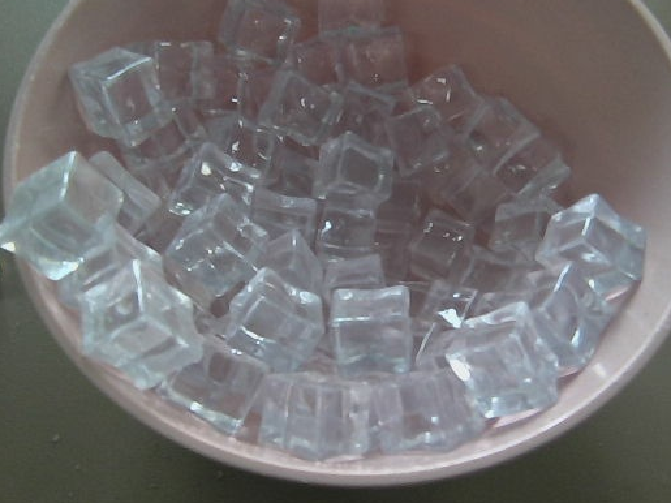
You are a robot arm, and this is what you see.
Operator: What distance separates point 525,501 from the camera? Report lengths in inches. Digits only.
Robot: 9.0
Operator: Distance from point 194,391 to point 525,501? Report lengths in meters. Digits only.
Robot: 0.137
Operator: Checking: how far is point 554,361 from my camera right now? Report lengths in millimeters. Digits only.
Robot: 170
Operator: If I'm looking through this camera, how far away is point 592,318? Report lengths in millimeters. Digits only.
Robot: 174
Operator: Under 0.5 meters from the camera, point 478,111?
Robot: Yes.
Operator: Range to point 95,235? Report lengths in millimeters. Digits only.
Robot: 161
